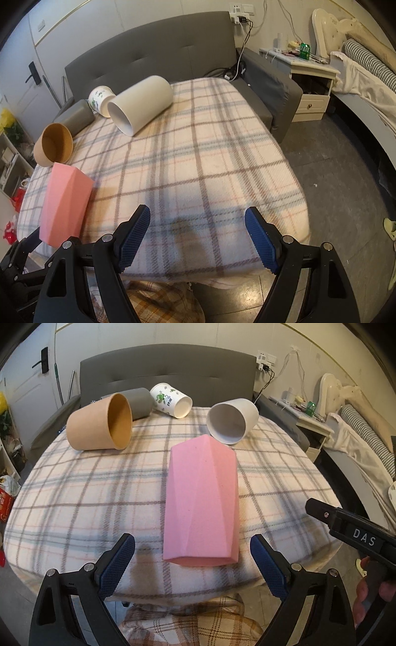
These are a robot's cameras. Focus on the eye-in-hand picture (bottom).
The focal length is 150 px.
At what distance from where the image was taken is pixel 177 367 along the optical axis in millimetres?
656

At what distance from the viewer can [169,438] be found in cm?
24.1

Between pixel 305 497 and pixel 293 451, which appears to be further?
pixel 293 451

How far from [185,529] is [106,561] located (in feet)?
0.170

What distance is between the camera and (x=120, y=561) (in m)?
0.082

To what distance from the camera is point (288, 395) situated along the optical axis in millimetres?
831

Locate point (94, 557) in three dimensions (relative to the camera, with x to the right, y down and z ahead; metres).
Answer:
(-0.090, 0.059, 0.109)

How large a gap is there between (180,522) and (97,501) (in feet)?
0.375

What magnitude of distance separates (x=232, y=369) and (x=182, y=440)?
840 mm

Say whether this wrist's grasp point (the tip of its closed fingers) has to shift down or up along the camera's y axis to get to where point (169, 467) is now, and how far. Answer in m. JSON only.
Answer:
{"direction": "up", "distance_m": 0.056}

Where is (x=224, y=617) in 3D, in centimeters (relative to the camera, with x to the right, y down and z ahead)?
(4.3, 16.6, 15.1)

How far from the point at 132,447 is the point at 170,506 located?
0.159 m

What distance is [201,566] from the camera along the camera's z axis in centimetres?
11.7

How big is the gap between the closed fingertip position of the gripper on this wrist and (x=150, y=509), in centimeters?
5.0

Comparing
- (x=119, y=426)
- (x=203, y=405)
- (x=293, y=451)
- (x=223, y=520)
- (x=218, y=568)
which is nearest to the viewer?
(x=223, y=520)

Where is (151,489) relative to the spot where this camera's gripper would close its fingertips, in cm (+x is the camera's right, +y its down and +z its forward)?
(-4.6, -3.8, 3.7)

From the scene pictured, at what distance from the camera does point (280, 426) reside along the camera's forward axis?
0.630m

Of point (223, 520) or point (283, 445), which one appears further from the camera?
point (283, 445)

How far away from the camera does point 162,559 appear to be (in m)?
0.119

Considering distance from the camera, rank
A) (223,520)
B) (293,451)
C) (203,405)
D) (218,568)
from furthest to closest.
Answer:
(203,405) → (293,451) → (218,568) → (223,520)

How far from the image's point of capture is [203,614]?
0.554 ft

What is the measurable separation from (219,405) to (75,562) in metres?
0.276

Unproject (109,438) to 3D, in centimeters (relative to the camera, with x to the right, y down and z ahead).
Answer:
(-11.0, -7.1, 17.0)

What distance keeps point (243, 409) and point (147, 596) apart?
266 mm

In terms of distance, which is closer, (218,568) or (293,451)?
(218,568)

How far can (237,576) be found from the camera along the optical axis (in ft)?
0.371

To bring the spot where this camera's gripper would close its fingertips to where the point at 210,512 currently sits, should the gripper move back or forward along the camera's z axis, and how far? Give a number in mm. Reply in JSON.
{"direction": "back", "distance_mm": 39}
